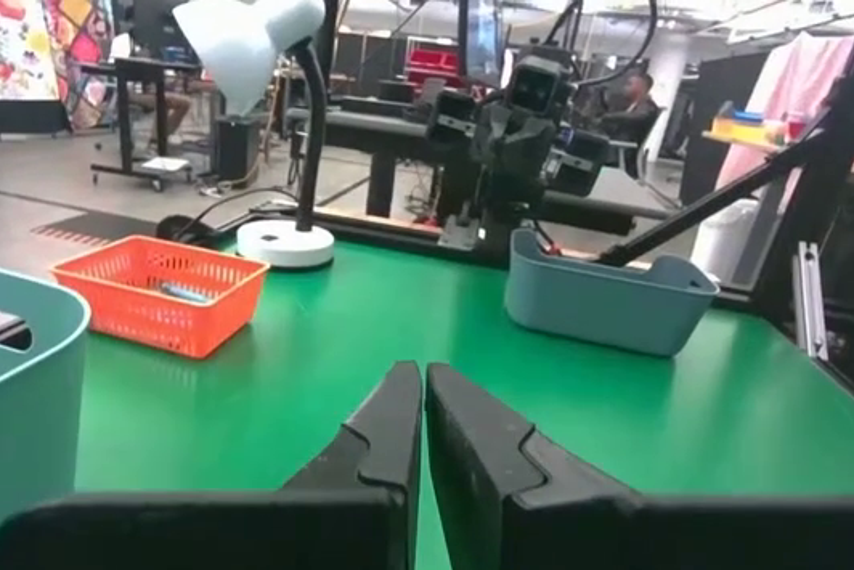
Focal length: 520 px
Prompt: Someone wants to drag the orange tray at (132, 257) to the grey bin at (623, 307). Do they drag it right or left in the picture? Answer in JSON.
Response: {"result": "right"}

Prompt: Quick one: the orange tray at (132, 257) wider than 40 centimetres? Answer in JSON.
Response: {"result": false}

